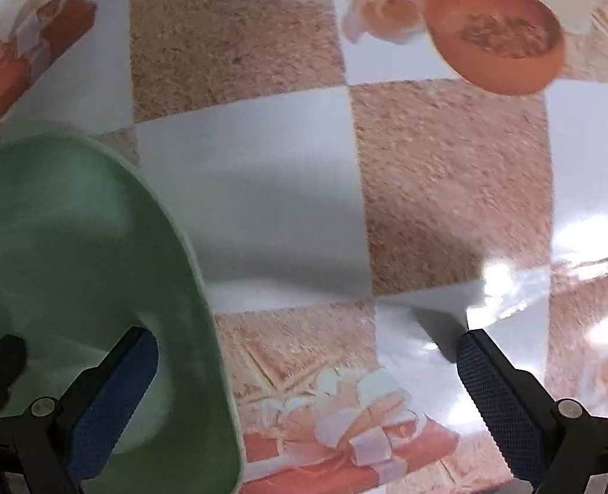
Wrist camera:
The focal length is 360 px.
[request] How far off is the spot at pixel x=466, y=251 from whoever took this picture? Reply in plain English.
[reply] It's roughly 112 millimeters from the lens.
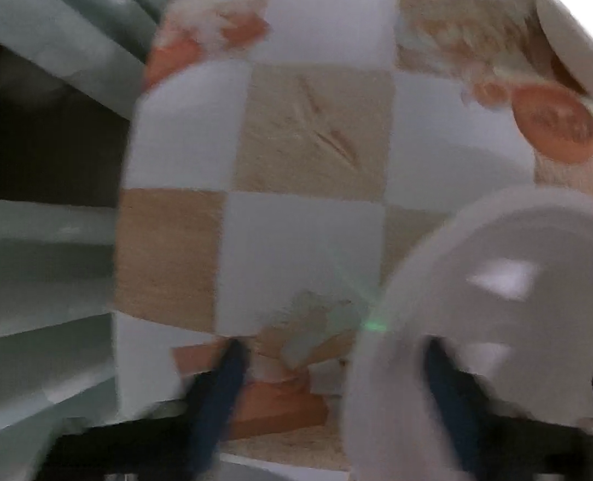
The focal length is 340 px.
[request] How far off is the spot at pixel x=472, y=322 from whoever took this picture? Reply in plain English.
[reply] It's roughly 126 millimeters from the lens.
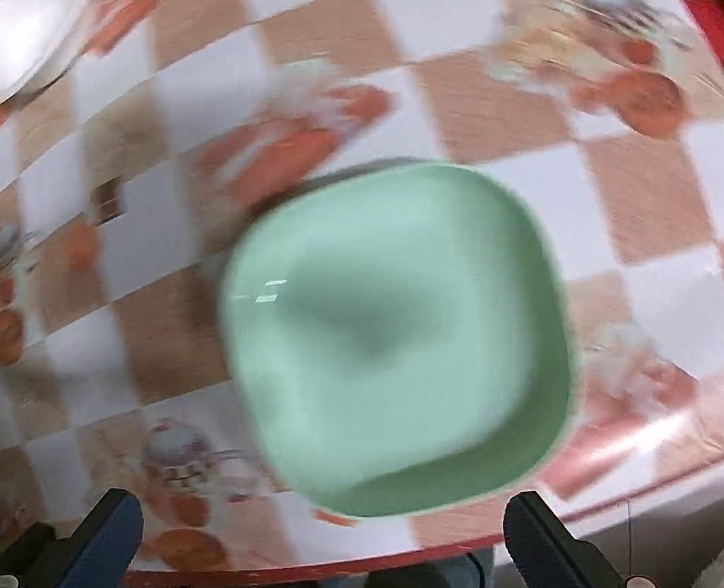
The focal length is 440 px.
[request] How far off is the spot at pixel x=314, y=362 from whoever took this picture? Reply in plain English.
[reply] It's roughly 201 millimeters from the lens.
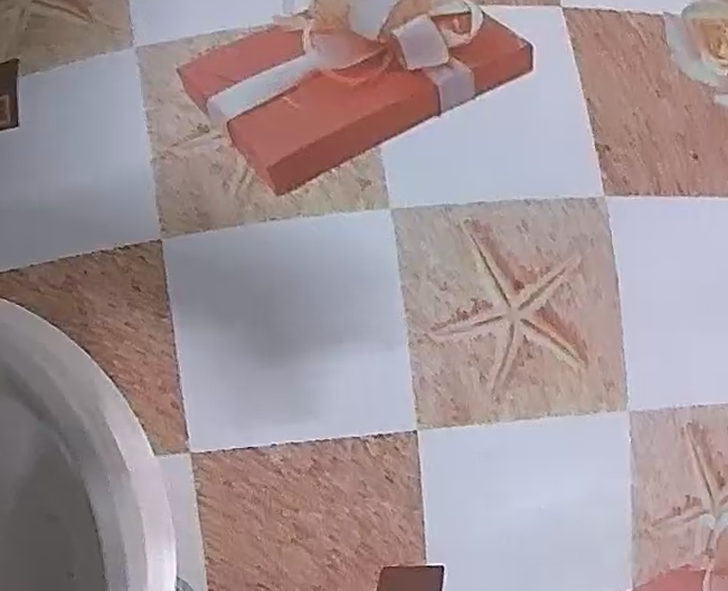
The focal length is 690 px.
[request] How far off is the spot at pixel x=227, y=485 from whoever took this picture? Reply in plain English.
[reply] It's roughly 176 millimeters from the lens.
